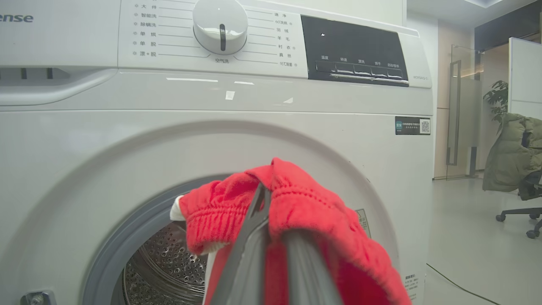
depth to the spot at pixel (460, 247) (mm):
1175
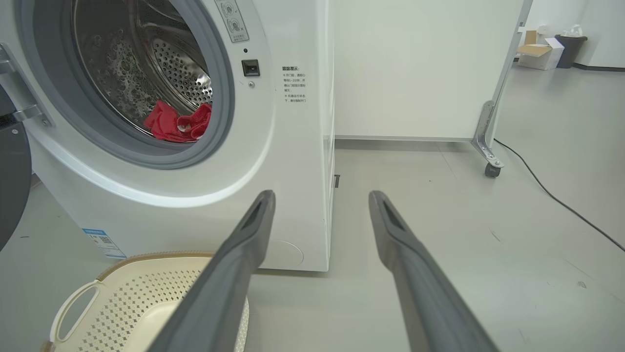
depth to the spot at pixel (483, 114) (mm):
834
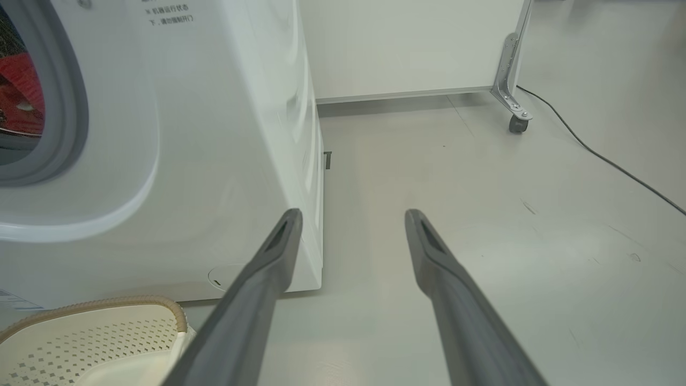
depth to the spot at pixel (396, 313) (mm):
405
